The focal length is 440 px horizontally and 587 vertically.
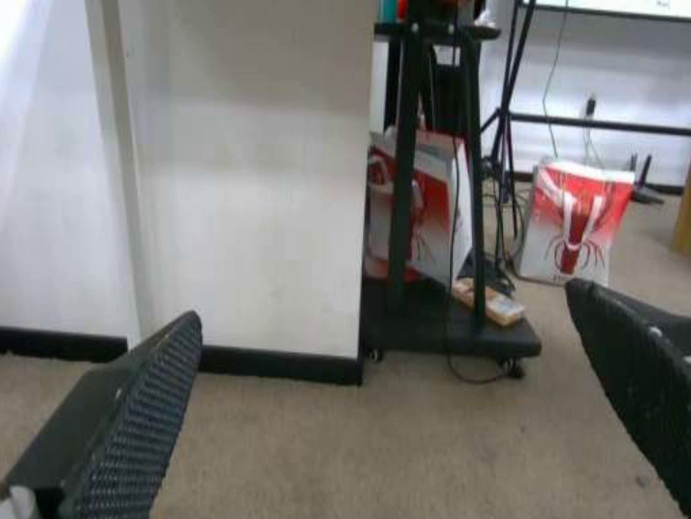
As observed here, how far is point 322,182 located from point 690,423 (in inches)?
30.91

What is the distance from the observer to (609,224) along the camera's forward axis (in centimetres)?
139.4

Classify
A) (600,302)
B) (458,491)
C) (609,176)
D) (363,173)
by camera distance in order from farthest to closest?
1. (609,176)
2. (363,173)
3. (458,491)
4. (600,302)

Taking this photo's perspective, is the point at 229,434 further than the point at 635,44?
No

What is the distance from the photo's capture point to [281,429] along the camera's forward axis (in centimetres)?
82.3

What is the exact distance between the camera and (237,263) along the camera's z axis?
0.890 m

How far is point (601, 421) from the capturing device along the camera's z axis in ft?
2.968

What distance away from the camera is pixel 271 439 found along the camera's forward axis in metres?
0.799

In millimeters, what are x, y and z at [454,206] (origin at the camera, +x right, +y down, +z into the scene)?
(250, -89, 1009)

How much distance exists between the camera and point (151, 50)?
79.1cm

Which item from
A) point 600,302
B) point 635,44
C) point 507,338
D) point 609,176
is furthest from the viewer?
point 635,44

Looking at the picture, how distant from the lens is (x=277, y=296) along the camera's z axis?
907mm

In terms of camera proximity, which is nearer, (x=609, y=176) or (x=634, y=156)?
(x=609, y=176)

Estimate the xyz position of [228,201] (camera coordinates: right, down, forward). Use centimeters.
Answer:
(-22.5, -8.3, 85.8)

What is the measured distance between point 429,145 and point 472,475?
570mm

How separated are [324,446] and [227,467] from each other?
17.2 centimetres

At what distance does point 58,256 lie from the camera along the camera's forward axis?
90.4cm

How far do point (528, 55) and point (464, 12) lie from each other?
208.7cm

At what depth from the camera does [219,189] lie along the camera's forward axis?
85.4 centimetres

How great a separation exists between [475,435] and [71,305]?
2.817ft

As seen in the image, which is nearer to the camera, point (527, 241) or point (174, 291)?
point (174, 291)

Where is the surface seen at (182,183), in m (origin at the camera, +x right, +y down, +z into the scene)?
(-0.313, -0.109, 0.852)

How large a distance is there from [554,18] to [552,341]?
6.812 feet
